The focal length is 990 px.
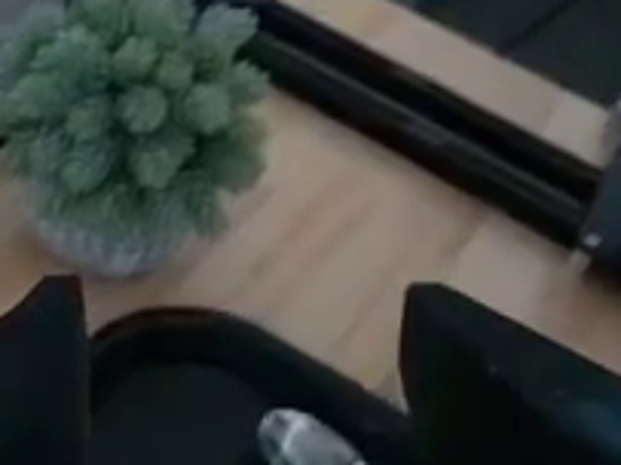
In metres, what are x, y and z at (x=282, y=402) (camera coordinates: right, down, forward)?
(-0.015, 0.082, 0.492)

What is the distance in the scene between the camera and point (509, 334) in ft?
0.314

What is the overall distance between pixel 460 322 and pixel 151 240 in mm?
403

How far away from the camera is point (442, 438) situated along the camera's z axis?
9.9 centimetres

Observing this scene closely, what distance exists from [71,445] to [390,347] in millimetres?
463

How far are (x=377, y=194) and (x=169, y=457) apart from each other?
25.2cm

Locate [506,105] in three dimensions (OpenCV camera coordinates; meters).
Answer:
(0.143, -0.096, 0.759)

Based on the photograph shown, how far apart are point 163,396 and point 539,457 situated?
407 mm

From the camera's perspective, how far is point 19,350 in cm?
8.5

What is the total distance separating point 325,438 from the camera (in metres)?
0.467

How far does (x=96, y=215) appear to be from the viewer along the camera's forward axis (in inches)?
17.60

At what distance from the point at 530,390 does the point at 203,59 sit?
15.87 inches

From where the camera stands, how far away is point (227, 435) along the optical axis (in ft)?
1.546

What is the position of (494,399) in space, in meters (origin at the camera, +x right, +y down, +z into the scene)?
(0.015, 0.014, 0.088)

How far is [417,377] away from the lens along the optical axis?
4.15 inches

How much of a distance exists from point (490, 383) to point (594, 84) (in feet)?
9.148

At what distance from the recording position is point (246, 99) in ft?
1.577

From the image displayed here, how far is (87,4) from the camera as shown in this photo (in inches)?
17.89
